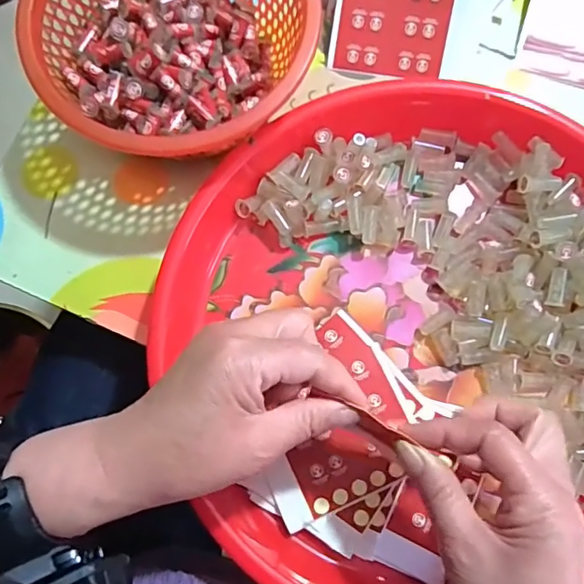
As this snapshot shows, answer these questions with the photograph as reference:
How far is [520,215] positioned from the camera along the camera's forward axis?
35.5cm

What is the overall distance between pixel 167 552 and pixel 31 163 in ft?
0.937

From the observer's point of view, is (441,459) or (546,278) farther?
(546,278)

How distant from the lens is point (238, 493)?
1.039 ft

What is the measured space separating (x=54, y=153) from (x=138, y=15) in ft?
0.366

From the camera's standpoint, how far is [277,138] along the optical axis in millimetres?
348

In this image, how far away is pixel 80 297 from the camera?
355 mm

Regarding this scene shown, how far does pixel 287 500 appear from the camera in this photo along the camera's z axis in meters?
0.313

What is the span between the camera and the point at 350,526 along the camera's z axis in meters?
0.310

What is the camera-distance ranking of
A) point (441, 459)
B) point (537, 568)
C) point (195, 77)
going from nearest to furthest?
point (537, 568)
point (441, 459)
point (195, 77)

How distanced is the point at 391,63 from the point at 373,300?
0.178 m

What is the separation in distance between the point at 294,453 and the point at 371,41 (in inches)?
11.59

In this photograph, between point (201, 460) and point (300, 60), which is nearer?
point (201, 460)

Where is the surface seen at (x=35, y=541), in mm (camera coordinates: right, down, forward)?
(-114, 111, 229)

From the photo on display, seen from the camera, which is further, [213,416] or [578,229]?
[578,229]

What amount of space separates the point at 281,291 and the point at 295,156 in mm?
91

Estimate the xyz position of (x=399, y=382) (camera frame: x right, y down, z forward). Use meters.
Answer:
(0.067, 0.058, 0.328)

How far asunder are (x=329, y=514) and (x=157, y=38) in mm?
315

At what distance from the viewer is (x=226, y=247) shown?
1.168 feet

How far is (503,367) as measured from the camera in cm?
33.4

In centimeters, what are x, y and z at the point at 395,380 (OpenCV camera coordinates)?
(6.5, 5.7, 32.8)

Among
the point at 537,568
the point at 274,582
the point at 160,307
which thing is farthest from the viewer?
the point at 160,307

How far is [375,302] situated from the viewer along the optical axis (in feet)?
1.144
